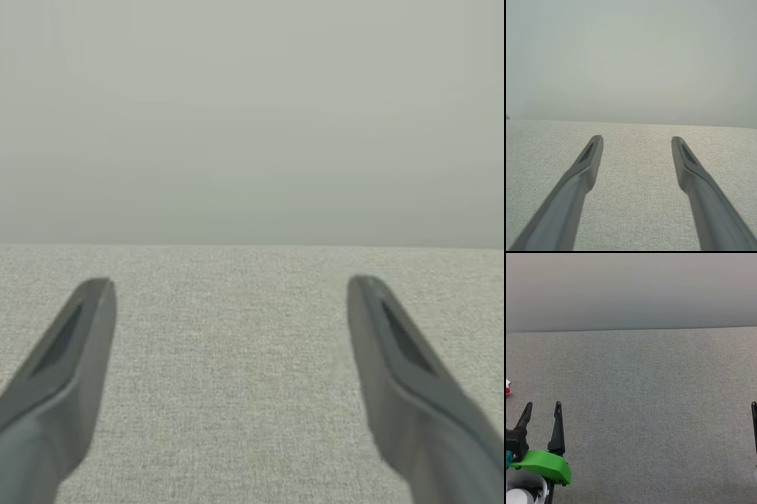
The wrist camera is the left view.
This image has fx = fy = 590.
[INFO] farther from lens, point column 343, row 180 or point column 398, row 389: Point column 343, row 180.
[INFO] point column 288, row 487 z distance from camera: 27.0 cm.
[INFO] point column 499, row 34 to point column 214, row 339 depth separation: 24.3 cm.
[INFO] point column 424, row 468 z distance from camera: 7.5 cm.
[INFO] point column 192, row 478 depth from viewpoint: 27.1 cm.
[INFO] direct distance point column 424, row 468–point column 398, row 389: 1.1 cm.
